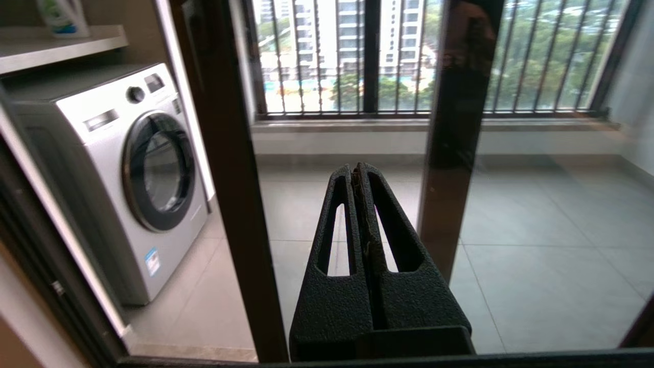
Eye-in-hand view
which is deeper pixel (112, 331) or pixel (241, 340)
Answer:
pixel (241, 340)
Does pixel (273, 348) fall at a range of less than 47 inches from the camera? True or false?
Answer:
True
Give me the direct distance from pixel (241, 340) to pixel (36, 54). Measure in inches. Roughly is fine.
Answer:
46
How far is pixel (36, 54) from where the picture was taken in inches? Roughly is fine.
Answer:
41
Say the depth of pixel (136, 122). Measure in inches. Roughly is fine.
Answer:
45
